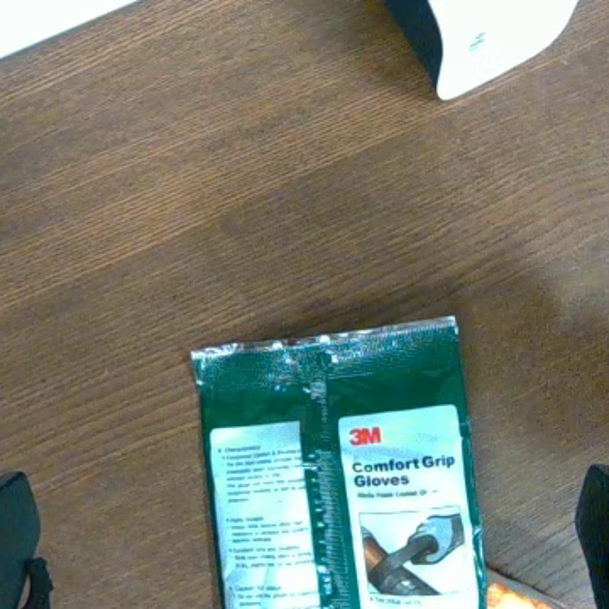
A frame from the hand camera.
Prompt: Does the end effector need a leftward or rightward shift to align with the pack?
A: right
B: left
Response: A

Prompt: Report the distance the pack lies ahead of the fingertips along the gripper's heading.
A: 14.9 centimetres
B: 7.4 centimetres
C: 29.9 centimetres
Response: A

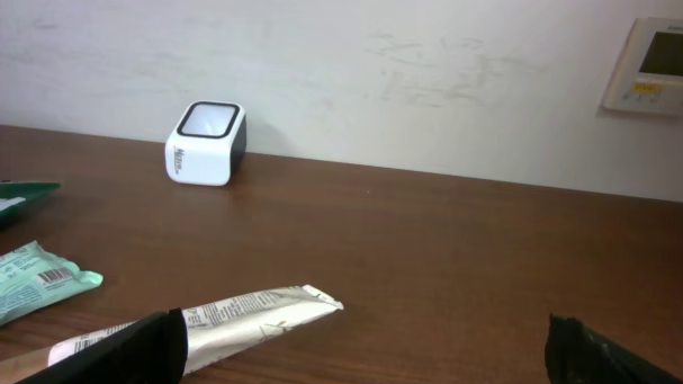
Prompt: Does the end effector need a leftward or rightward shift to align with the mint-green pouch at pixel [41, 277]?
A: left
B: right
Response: A

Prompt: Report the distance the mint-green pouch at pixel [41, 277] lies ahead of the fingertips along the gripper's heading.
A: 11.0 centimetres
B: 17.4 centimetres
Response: B

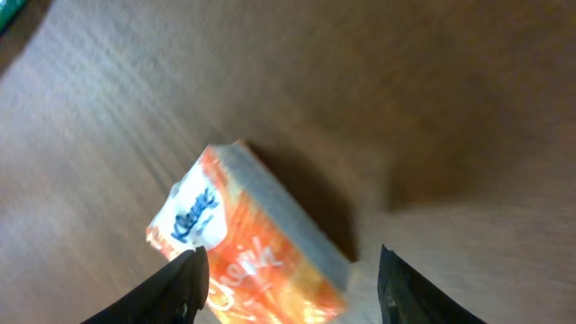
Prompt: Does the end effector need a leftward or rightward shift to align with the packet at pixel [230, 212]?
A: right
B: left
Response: B

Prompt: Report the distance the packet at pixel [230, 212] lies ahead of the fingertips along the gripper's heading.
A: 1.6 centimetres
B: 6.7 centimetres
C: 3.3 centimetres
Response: A

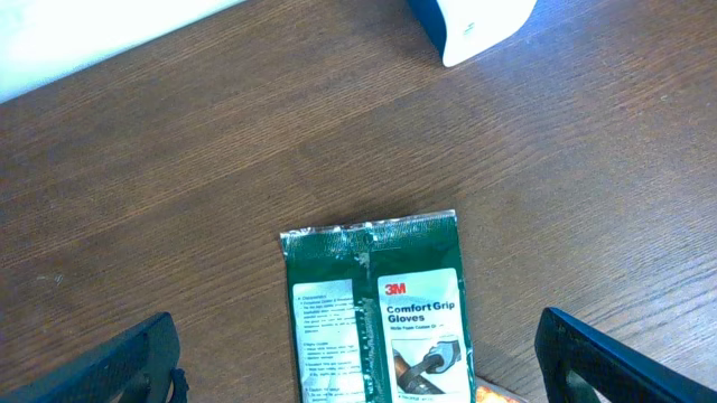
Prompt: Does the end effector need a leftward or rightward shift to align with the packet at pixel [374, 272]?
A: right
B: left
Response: A

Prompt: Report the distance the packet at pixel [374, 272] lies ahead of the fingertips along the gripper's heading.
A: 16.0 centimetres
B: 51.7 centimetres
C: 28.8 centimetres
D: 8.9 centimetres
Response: A

